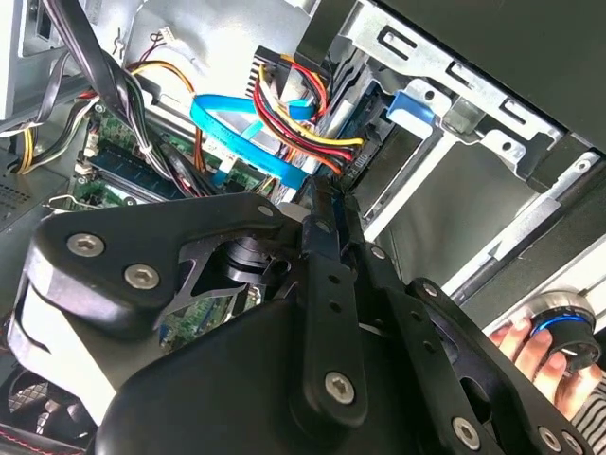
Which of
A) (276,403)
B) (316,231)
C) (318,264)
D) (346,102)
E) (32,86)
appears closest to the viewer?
(276,403)

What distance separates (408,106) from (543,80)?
0.131ft

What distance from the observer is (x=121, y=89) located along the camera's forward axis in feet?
0.685

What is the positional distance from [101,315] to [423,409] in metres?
0.060

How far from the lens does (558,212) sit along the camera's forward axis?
0.450ft

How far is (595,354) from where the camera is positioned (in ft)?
1.154

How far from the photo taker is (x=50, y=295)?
2.57 inches

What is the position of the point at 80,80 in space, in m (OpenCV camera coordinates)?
(-0.149, -0.098, 0.251)

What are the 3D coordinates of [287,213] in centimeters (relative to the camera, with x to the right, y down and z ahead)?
(-0.5, -0.4, 12.5)

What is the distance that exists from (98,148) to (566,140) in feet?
0.994

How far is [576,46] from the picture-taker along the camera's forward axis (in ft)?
0.346

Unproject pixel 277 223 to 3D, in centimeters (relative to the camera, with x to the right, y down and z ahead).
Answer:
(-0.7, -0.1, 11.1)

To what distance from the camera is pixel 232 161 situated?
0.262m

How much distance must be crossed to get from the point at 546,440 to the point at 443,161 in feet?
0.714

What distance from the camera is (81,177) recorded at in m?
0.323

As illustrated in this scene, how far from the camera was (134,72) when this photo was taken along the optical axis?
258 millimetres

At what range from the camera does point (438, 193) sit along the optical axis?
25.5 cm

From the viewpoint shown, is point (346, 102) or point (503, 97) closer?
point (503, 97)

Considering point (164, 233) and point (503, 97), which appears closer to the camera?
point (164, 233)

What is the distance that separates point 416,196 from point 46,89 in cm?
24.9

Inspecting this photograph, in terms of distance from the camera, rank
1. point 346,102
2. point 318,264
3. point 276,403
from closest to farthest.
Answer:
point 276,403, point 318,264, point 346,102

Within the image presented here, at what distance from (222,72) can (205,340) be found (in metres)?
0.259

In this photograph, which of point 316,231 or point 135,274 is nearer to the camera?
point 135,274
